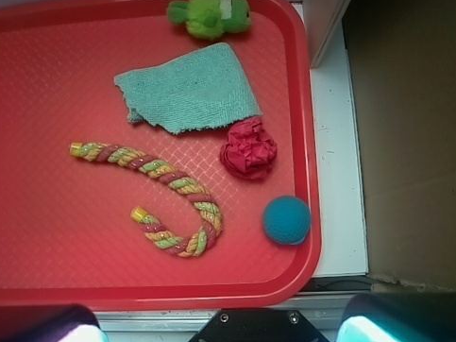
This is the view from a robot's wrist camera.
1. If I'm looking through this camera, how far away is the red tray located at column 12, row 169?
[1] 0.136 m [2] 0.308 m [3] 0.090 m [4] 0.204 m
[2] 0.308 m
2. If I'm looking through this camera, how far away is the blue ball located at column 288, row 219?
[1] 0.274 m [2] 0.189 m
[1] 0.274 m
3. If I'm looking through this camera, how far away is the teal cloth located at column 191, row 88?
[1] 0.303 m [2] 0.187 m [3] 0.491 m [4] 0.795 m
[1] 0.303 m
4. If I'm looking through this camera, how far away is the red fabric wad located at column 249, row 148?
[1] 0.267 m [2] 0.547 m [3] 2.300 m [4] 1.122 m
[1] 0.267 m
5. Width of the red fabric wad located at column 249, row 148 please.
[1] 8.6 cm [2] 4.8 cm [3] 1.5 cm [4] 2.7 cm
[2] 4.8 cm
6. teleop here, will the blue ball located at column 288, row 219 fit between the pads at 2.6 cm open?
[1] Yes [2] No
[2] No
